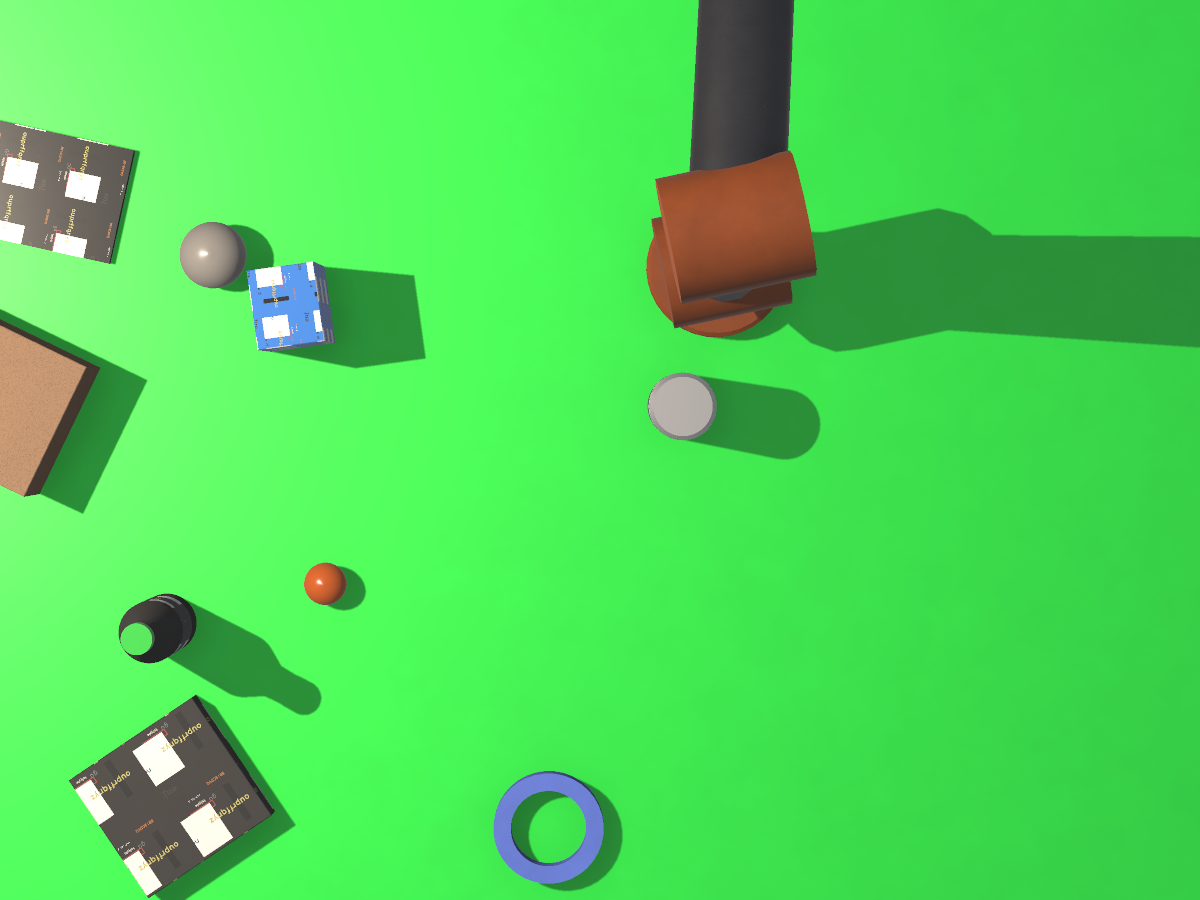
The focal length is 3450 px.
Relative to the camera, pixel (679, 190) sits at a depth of 2.86 m.
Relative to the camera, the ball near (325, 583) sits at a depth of 3.45 m.
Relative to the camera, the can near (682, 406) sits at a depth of 3.37 m.
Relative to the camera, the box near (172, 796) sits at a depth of 3.46 m.
